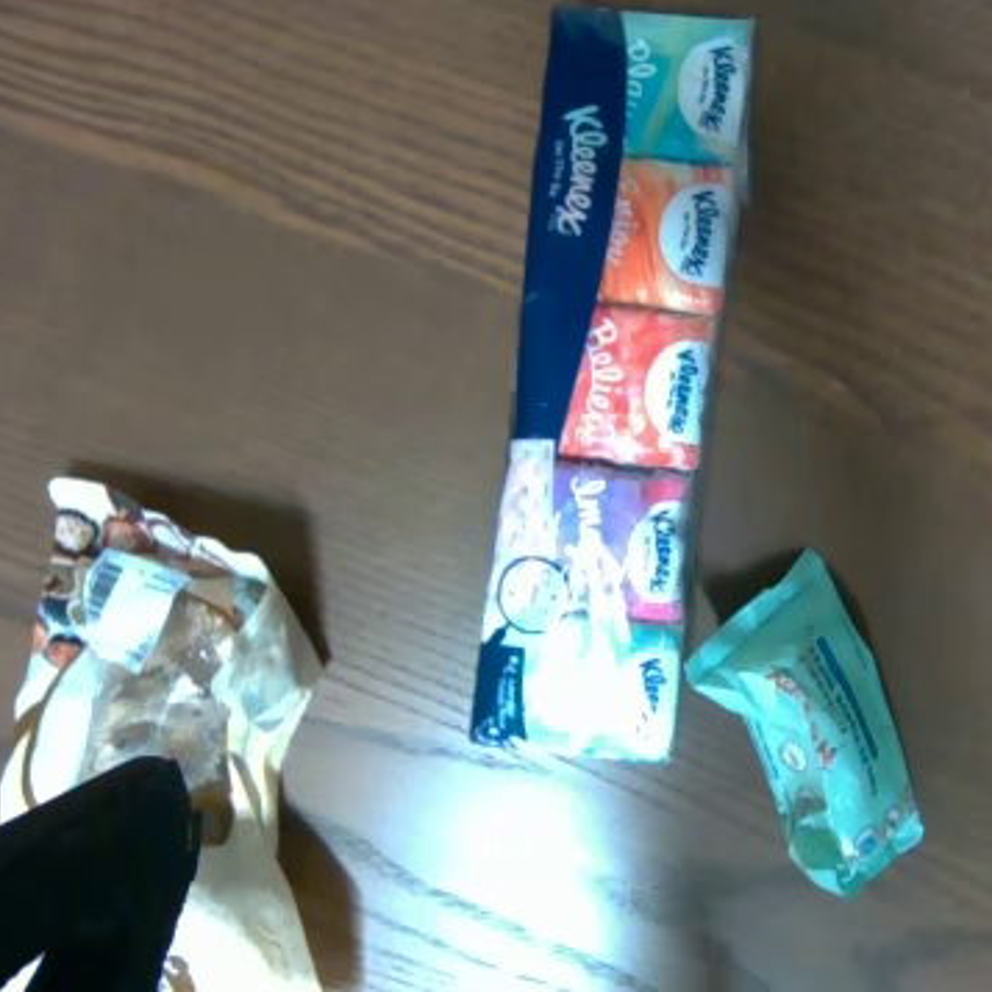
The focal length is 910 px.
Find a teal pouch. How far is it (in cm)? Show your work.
Position in the image: (784, 668)
Edges: (747, 606), (892, 856)
Size in pixels = sqrt((892 - 747)^2 + (856 - 606)^2) = 289 px
True size ≈ 11.4 cm
Depth = focal length * true size / size in pixels = 910 * 11.4 / 289 = 35.9 cm
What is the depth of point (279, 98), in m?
0.373
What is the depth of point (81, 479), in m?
0.375
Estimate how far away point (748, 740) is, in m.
0.381
